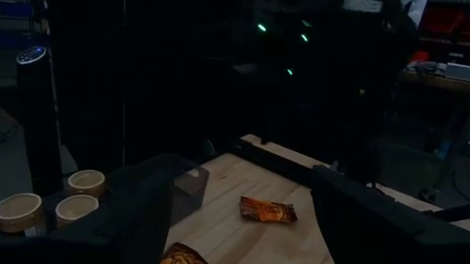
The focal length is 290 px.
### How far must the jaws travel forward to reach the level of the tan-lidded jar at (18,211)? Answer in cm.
23.5 centimetres.

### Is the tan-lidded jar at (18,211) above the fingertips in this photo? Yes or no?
No.

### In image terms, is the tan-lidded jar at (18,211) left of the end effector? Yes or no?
Yes.

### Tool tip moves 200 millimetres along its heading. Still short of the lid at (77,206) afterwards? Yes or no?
Yes.

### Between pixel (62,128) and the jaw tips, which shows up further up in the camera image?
Pixel (62,128).

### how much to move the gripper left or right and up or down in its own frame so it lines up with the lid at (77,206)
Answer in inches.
Left 8.6 inches; down 7.6 inches.

